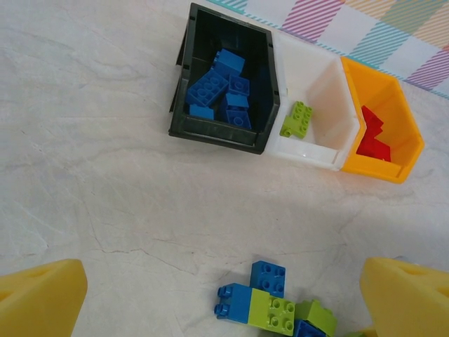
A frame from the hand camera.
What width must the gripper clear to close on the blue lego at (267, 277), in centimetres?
Around 3.6 cm across.

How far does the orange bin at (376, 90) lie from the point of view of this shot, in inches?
The camera is 18.7 in from the orange bin at (376, 90).

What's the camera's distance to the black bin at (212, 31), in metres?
Close to 0.385 m.

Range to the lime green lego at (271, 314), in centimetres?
Its depth is about 26.9 cm.

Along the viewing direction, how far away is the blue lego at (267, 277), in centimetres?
Its depth is about 28.6 cm.

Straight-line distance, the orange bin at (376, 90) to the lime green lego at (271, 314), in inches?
approx 16.2 in

